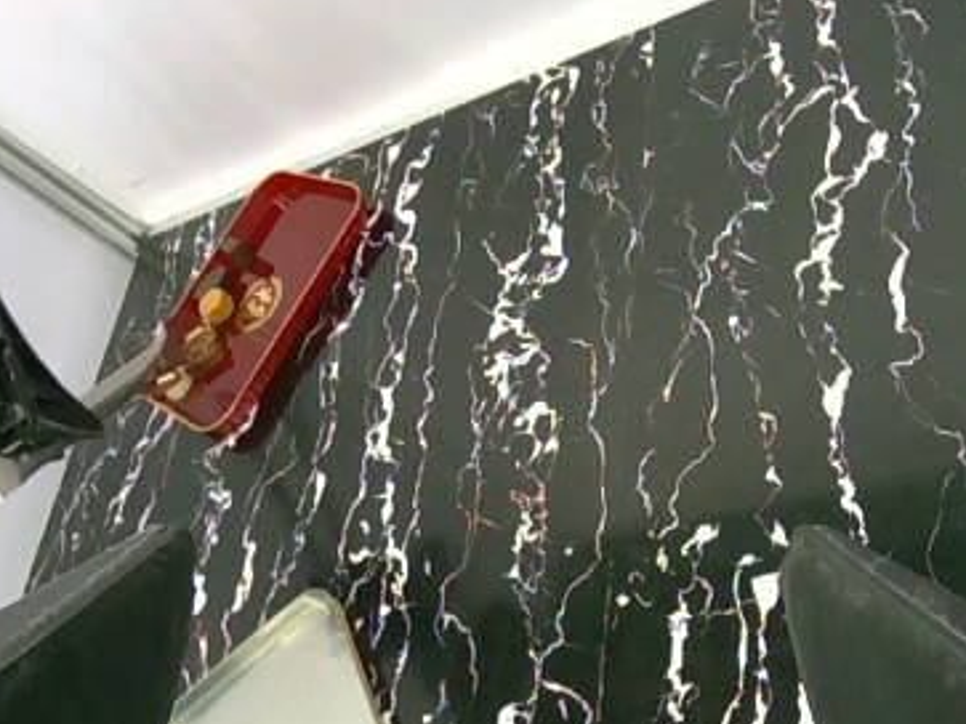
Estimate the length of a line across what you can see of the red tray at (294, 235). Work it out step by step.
True span ≈ 24.0 cm
Opposite edges: (179, 417), (329, 181)
Span in the image = √((329 - 179)² + (417 - 181)²) = 280 px
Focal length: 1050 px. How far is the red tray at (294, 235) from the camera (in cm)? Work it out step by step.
Distance = focal length × true span / span in the image = 1050 × 24.0 / 280 = 90.0 cm
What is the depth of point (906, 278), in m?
0.55
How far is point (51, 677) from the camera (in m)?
0.10
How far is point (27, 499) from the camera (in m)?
0.97
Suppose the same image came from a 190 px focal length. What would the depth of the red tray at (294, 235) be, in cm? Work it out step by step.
Distance = focal length × true span / span in the image = 190 × 24.0 / 280 = 16.3 cm
